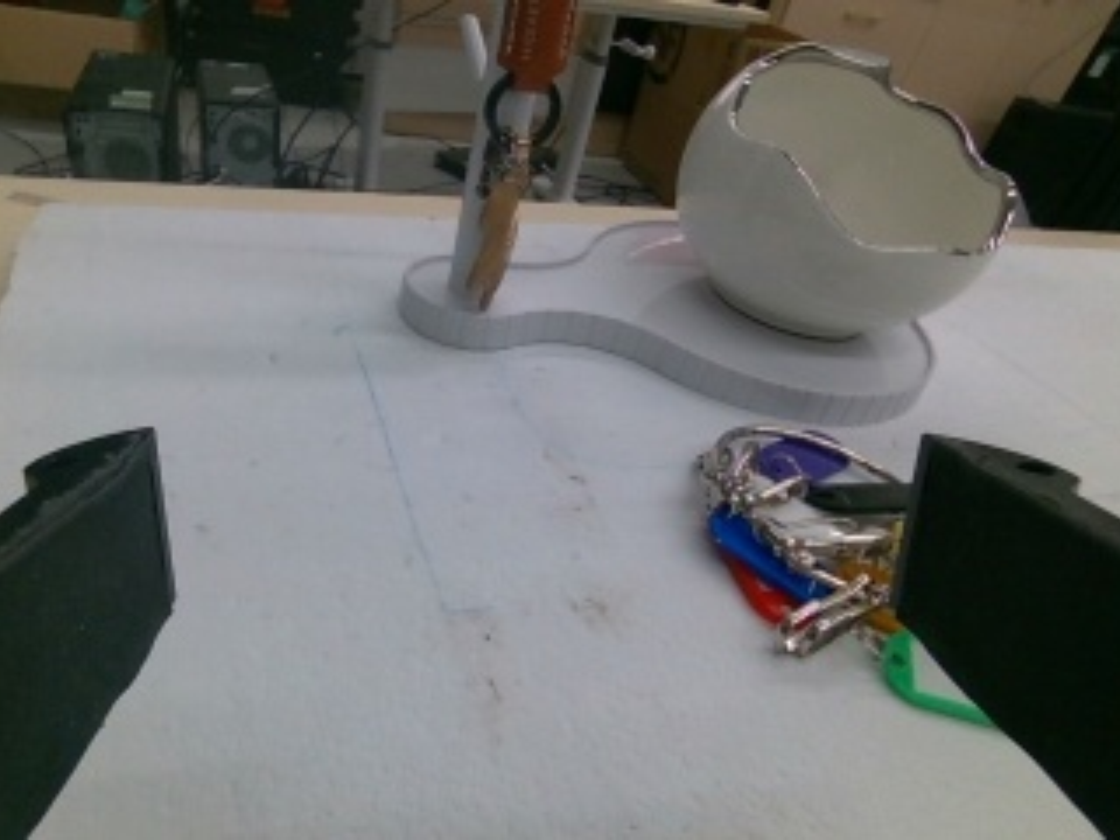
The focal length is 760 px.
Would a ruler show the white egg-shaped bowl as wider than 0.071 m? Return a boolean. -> True
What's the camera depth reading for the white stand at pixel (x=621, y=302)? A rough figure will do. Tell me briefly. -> I'd estimate 0.34 m.
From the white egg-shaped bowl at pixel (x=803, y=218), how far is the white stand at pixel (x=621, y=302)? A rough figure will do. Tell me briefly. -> It's about 0.08 m.
